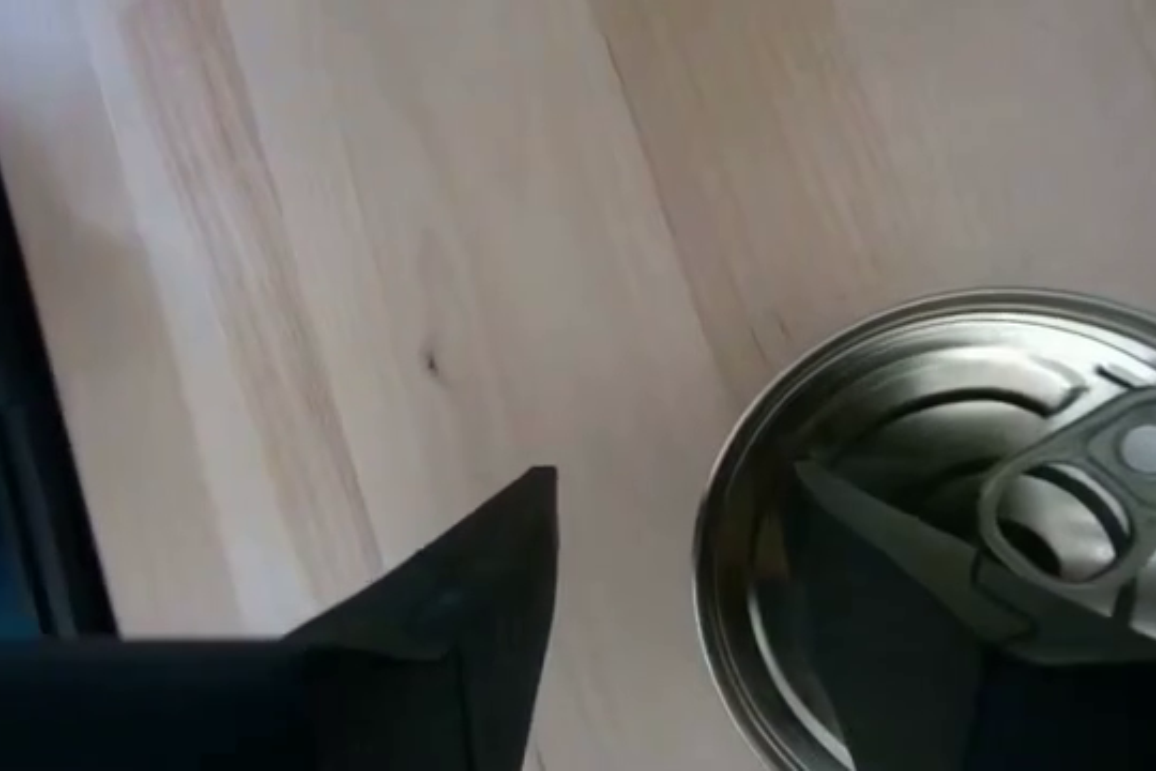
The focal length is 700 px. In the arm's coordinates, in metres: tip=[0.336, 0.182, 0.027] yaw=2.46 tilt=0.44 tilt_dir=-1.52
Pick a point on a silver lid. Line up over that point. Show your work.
Silver lid: pixel (1037, 418)
Going straight down, the gripper lands at: (707, 475)
Offset right in the picture: about 0.055 m
Offset up in the picture: about 0.013 m
Picture right, in the arm's axes = (cos(yaw), sin(yaw)) = (cos(2.46), sin(2.46)) = (-0.777, 0.630)
Picture up, in the arm's axes = (-sin(yaw), cos(yaw)) = (-0.630, -0.777)
Move = offset right * picture right + offset up * picture up = 0.055 * (-0.777, 0.630) + 0.013 * (-0.630, -0.777) = (-0.051, 0.025) m
Target = tip + move = (0.336, 0.182) + (-0.051, 0.025) = (0.285, 0.207) m
Length of the move = sqrt((-0.051)^2 + 0.025^2) = 0.057 m
Lined up already (within 0.02 m)? 0.057 >= 0.02, so no
